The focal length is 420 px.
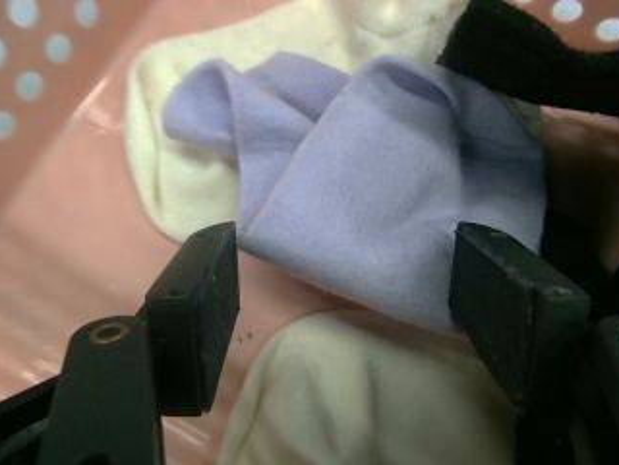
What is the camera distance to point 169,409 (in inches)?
2.93

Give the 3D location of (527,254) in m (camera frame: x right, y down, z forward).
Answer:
(0.043, 0.004, 0.081)

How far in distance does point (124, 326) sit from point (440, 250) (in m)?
0.07

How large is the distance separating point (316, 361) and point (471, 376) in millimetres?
44

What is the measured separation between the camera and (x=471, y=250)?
0.09 m

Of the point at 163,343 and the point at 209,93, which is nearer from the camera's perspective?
the point at 163,343

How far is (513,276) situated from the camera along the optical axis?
0.07 metres

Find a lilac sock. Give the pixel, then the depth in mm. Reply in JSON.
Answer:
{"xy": [387, 183], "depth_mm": 100}

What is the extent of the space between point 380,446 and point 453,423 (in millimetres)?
23

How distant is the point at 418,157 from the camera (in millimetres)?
104

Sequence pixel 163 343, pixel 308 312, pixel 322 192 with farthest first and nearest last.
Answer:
pixel 308 312 → pixel 322 192 → pixel 163 343

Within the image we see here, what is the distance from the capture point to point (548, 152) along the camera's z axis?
14.2 centimetres

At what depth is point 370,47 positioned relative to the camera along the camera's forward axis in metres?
0.14

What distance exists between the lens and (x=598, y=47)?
134 mm

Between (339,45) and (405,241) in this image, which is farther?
(339,45)

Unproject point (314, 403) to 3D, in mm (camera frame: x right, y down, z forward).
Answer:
(1, 51, 126)

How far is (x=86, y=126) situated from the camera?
0.477 ft
